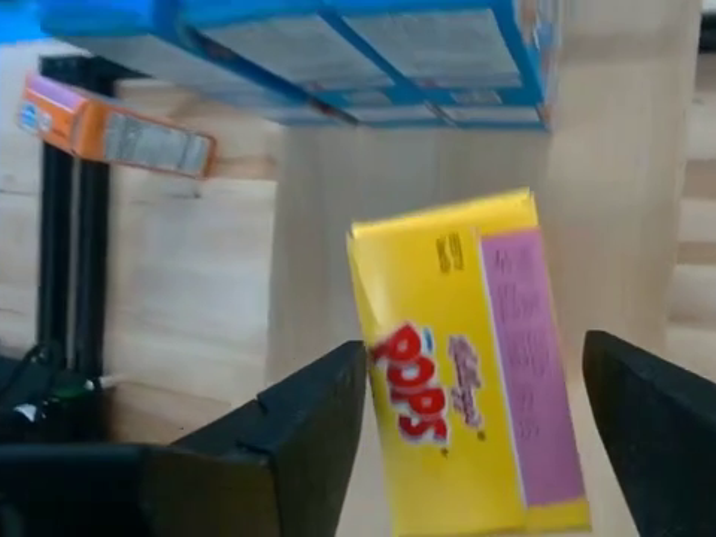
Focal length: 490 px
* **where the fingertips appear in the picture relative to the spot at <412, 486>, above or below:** above
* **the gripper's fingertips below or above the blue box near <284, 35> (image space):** below
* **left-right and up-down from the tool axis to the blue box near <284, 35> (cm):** 5 left; 7 up
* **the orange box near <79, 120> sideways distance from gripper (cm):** 26 left
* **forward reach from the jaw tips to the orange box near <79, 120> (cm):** 27
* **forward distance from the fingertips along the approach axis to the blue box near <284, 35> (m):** 0.05
